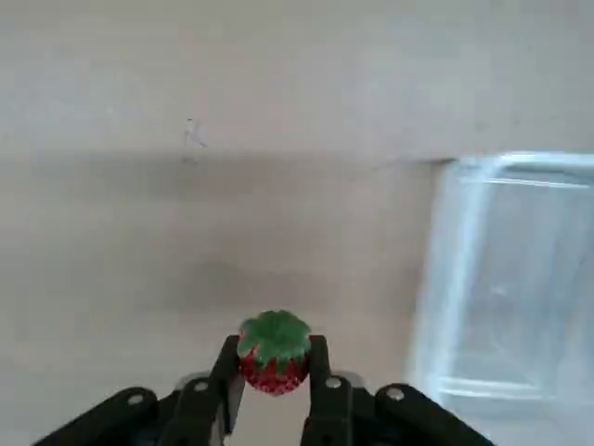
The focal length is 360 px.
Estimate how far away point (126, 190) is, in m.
0.257
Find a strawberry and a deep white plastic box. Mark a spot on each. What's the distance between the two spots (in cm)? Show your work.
Strawberry: pixel (273, 347), depth ≈ 13.8 cm
Deep white plastic box: pixel (502, 355), depth ≈ 27.7 cm
Offset in the image plane ≈ 17.7 cm
Depth offset = 27.7 - 13.8 = 13.9 cm
Straight-line distance = sqrt(offset in the image plane^2 + depth offset^2) = sqrt(17.7^2 + 13.9^2) = 22.5 cm
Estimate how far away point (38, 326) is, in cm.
28.6
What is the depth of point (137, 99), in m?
0.241
